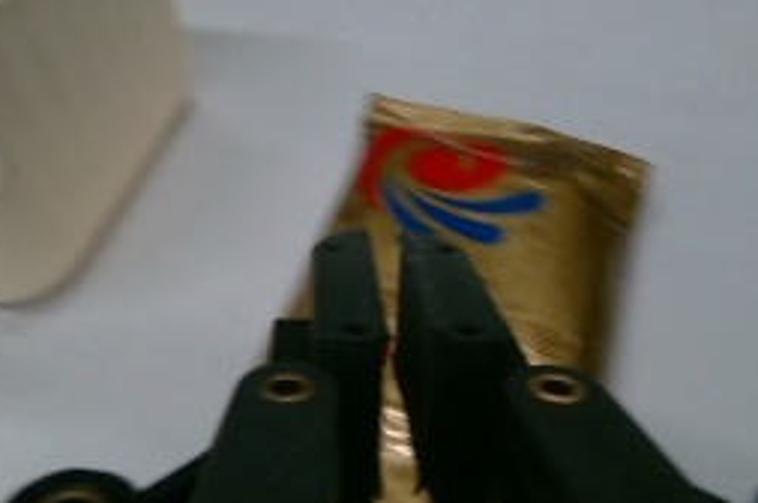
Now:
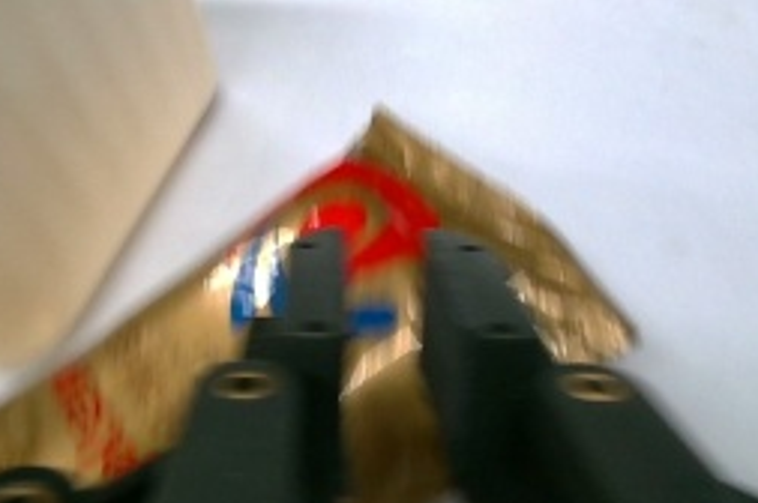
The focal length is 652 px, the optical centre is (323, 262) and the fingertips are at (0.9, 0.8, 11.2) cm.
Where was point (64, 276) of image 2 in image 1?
[72, 227]
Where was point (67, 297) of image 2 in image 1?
[68, 249]
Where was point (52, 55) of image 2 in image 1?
[82, 43]
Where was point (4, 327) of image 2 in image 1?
[27, 260]
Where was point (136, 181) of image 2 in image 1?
[128, 156]
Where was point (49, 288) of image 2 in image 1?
[62, 234]
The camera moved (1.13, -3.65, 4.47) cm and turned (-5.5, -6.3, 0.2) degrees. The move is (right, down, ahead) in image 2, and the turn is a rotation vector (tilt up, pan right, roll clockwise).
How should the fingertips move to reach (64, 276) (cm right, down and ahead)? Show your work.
In image 1: (72, 227)
Lens distortion: small
Corrected for the turn = (72, 227) rotated by (5.5, 6.3, -0.2) degrees = (149, 167)
Shift in y = 167 − 276 = -109 px
Pixels from centre = 167 − 262 = -95 px
Depth = (focal length × move down − pixels from centre × move ahead) ÷ shift = (652 × (-3.65) − (-95) × 4.47) ÷ (-109) = (-2379.8 − (-424.65)) ÷ (-109) = -1955.15 ÷ (-109) = 17.9 cm
Right of the camera = (x − centre x) × depth ÷ focal length = (64 − 323) × 17.9 ÷ 652 = -7.1 cm
Down from the camera = (y − centre y) × depth ÷ focal length = (276 − 262) × 17.9 ÷ 652 = 0.4 cm
From the fingertips = (right, down, depth) − fingertips = (-7.1, 0.4, 17.9) − (0.9, 0.8, 11.2) = (-8.0, -0.4, 6.7) cm
Between the fingers? no
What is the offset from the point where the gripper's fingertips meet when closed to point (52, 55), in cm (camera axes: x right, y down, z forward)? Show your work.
In image 1: (82, 43)
Lens distortion: small
Corrected for the turn = (82, 43) rotated by (5.5, 6.3, -0.2) degrees = (153, -20)
Shift in x = 153 − 52 = 101 px
Pixels from centre = 153 − 323 = -170 px
Depth = (focal length × move right − pixels from centre × move ahead) ÷ shift = (652 × 1.13 − (-170) × 4.47) ÷ 101 = (736.76 − (-759.9)) ÷ 101 = 1496.66 ÷ 101 = 14.8 cm
Right of the camera = (x − centre x) × depth ÷ focal length = (52 − 323) × 14.8 ÷ 652 = -6.2 cm
Down from the camera = (y − centre y) × depth ÷ focal length = (55 − 262) × 14.8 ÷ 652 = -4.7 cm
From the fingertips = (right, down, depth) − fingertips = (-6.2, -4.7, 14.8) − (0.9, 0.8, 11.2) = (-7.1, -5.5, 3.6) cm
Between the fingers? no
